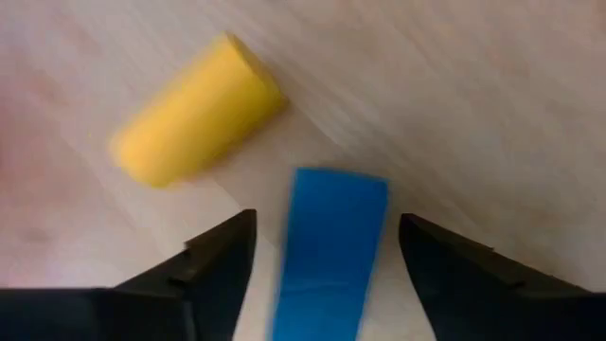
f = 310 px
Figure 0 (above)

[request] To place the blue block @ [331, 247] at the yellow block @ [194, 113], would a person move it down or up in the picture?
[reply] up
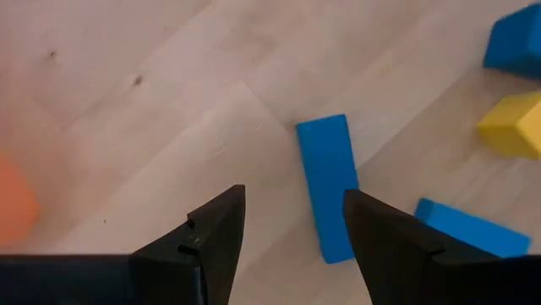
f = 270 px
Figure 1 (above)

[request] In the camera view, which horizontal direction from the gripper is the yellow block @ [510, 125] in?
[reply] right
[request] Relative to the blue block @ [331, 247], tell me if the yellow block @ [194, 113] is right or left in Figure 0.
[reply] left
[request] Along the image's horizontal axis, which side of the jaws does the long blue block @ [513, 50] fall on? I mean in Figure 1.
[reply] right
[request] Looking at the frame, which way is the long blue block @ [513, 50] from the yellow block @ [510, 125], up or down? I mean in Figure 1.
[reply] up
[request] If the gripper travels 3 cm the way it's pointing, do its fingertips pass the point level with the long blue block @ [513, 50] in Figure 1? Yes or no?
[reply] no
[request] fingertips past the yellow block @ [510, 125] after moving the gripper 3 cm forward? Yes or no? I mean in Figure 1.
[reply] no
